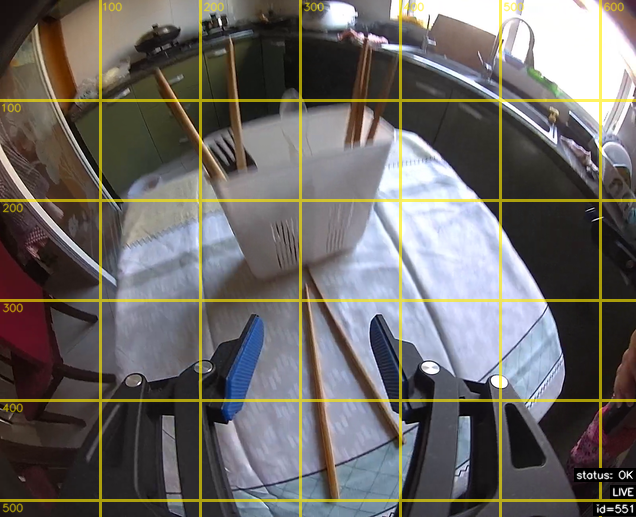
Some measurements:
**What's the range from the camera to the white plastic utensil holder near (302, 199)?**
Looks like 0.180 m.

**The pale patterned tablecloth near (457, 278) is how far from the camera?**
It's about 0.278 m away.

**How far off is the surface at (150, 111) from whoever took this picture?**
The camera is 1.003 m from the surface at (150, 111).

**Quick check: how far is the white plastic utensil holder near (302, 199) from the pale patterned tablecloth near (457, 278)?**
Somewhere around 0.227 m.

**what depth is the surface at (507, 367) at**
0.217 m from the camera.

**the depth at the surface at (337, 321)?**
0.252 m from the camera.

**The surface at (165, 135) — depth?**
Maybe 1.202 m.

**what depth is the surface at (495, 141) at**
It's about 0.571 m away.

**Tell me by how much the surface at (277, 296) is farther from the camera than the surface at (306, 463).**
Estimated 0.088 m.

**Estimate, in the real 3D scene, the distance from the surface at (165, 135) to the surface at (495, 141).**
Looks like 1.731 m.

